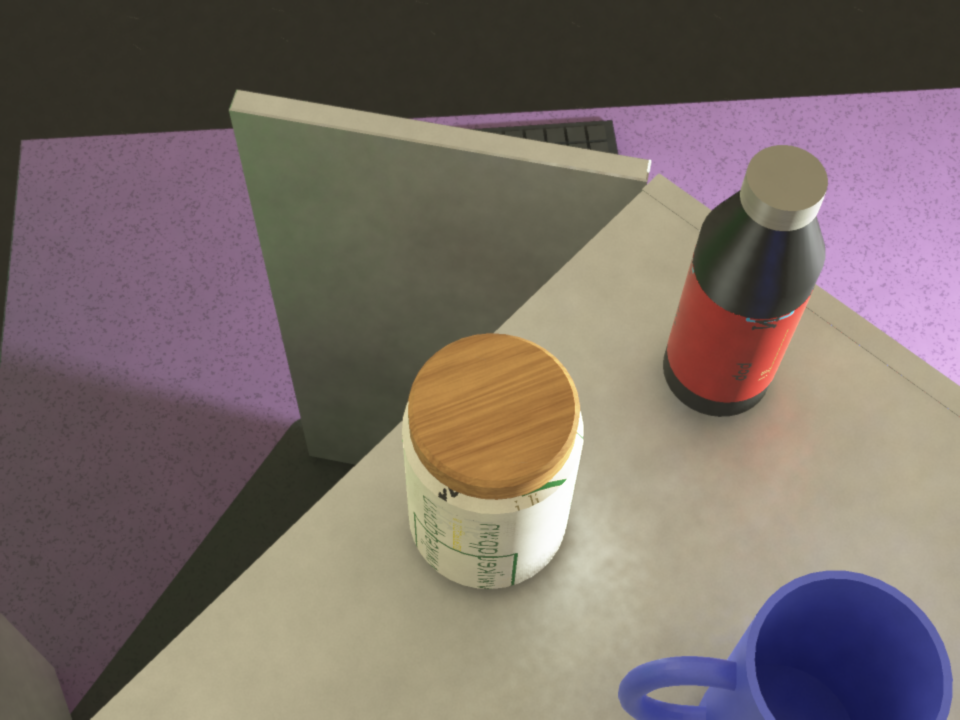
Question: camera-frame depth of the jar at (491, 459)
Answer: Around 18.8in.

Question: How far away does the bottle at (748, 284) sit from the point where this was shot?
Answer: Around 20.3in.

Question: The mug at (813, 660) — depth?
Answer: Around 21.1in.

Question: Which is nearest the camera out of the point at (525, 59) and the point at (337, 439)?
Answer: The point at (337, 439).

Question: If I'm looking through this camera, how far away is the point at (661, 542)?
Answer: Around 22.9in.

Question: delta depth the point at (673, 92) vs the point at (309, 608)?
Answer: Around 62.8in.

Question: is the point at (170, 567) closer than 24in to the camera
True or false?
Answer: False.

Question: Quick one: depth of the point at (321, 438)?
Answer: Around 40.9in.

